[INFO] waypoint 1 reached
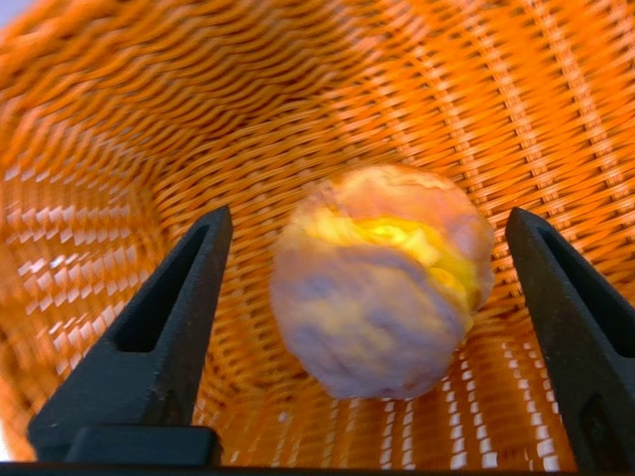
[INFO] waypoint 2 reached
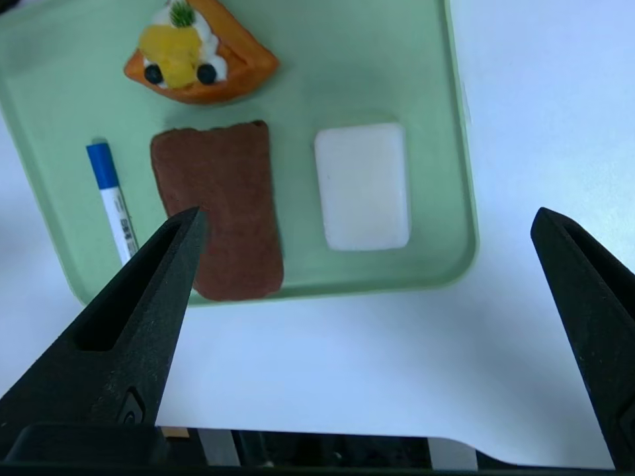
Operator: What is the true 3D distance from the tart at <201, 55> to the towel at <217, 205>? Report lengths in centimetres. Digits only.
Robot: 9.5
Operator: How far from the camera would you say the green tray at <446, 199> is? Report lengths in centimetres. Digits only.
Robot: 29.8
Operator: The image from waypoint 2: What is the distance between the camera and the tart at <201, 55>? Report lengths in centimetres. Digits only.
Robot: 27.3
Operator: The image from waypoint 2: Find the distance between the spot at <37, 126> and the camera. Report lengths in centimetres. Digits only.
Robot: 39.4
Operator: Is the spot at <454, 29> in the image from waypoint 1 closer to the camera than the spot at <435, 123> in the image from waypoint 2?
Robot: Yes.
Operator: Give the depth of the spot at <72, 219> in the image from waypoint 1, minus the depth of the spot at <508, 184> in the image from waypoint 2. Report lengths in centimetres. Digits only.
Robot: -9.7
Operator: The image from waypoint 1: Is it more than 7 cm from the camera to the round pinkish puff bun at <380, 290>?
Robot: Yes.
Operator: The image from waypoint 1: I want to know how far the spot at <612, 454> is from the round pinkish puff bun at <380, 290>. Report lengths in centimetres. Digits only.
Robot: 7.3
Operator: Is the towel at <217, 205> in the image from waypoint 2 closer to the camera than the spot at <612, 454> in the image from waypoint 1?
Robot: No.
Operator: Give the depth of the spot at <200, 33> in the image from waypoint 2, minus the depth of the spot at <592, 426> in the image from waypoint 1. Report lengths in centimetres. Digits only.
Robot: 19.6
